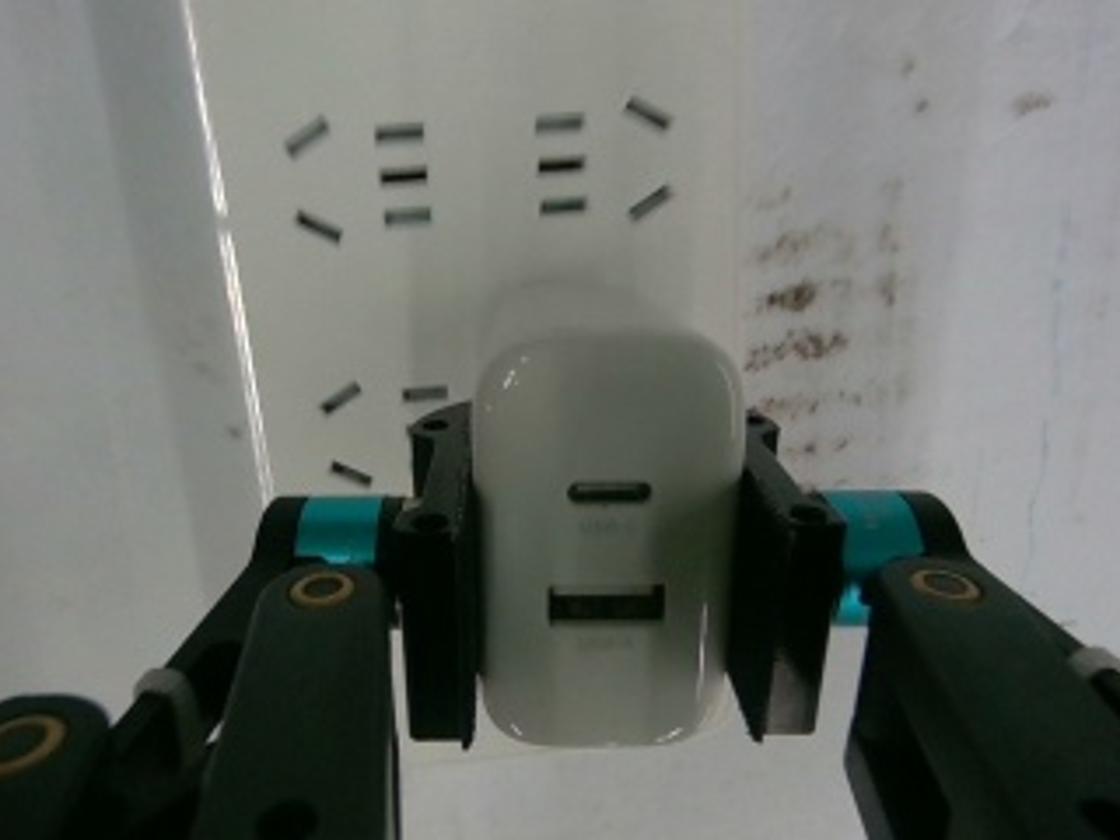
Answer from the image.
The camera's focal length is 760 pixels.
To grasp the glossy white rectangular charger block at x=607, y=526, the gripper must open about 3 cm.
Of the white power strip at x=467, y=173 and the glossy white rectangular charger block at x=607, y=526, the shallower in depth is the glossy white rectangular charger block.
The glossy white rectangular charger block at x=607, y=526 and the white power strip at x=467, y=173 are 6 cm apart.
